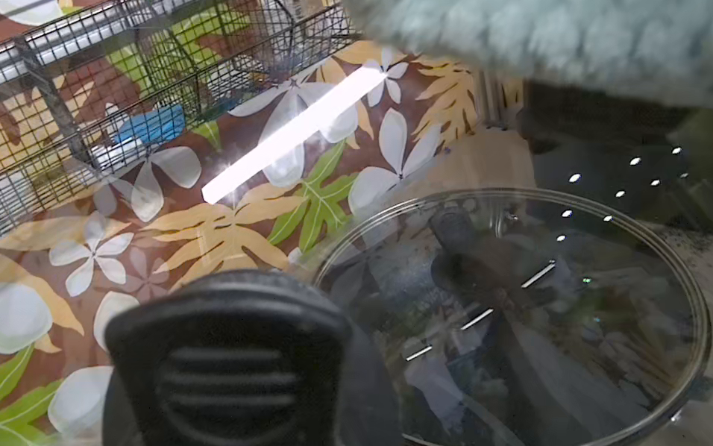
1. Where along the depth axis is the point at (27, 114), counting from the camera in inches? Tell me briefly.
18.1 in, roughly.
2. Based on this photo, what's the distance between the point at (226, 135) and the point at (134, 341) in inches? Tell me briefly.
Around 23.8 in, point to point.
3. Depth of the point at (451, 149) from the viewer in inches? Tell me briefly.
38.1 in from the camera.
